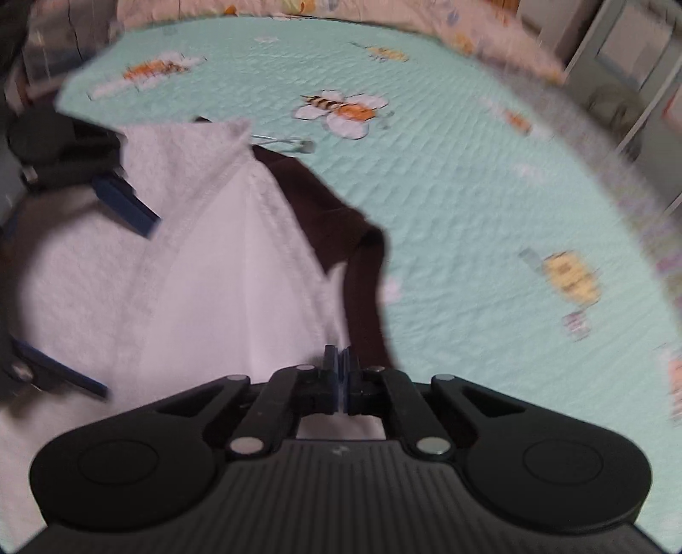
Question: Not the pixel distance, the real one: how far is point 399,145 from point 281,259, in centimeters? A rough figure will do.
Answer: 22 centimeters

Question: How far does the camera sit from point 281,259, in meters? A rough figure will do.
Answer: 0.20 meters

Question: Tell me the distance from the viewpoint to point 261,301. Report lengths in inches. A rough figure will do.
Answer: 7 inches

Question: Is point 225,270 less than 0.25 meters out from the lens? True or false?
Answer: true

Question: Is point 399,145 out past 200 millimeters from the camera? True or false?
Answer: true

